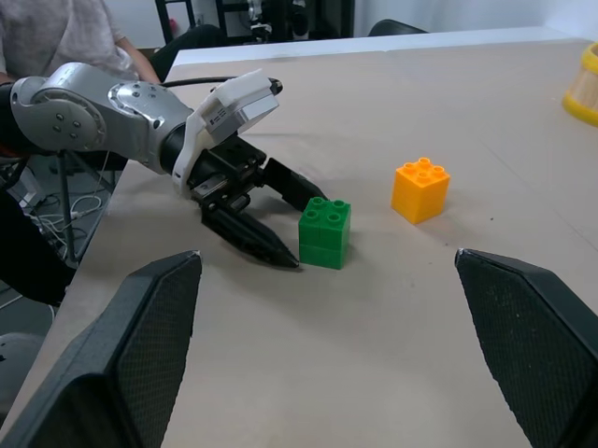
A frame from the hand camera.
whether the spot at pixel (300,391) is farther from the viewer than the spot at pixel (527,231)

No.

whether the spot at pixel (339,391) is farther from the viewer than the spot at pixel (558,293)

Yes.

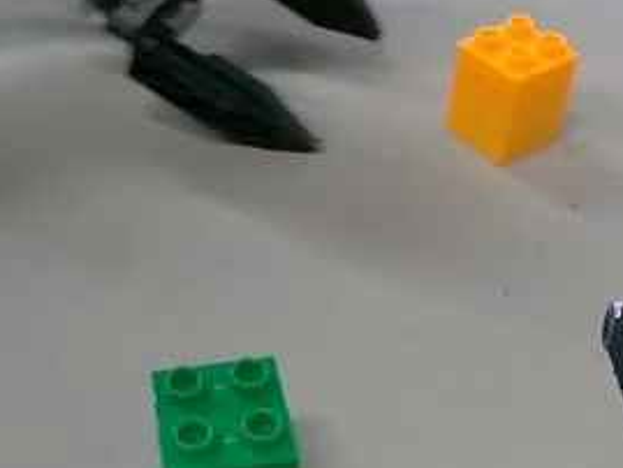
whether the spot at pixel (506,318) is farther from the viewer than the spot at pixel (429,75)

No.

whether the spot at pixel (121,457) is farther from the viewer than the spot at pixel (179,121)

No.

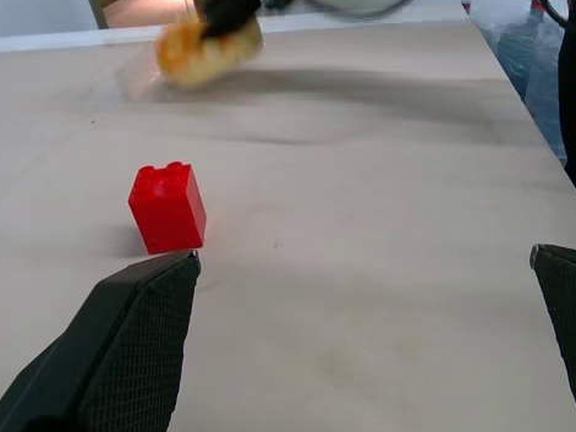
whether the spot at pixel (391,376) is farther from the viewer than the spot at pixel (118,258)

No.

whether the spot at pixel (373,271) is farther from the viewer than the spot at pixel (494,115)

No.

